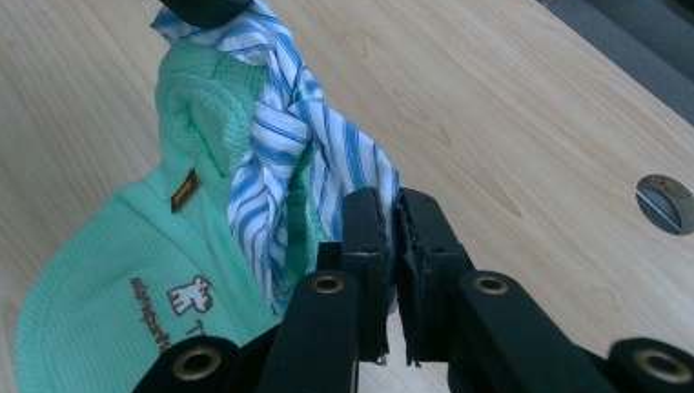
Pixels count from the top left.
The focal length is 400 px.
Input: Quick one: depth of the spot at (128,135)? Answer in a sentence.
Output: Along the camera's viewing axis, the spot at (128,135) is 11 inches out.
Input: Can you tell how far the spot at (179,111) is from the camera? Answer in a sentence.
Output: In this image, the depth of the spot at (179,111) is roughly 7 inches.
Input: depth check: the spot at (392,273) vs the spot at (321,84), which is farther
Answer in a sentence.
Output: Given the spot at (392,273) and the spot at (321,84), the farther one from the lens is the spot at (321,84).
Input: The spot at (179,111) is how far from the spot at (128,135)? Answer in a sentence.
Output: The estimated distance from the spot at (179,111) to the spot at (128,135) is 5 inches.
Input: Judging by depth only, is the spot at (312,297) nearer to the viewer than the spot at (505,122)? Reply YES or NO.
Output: YES
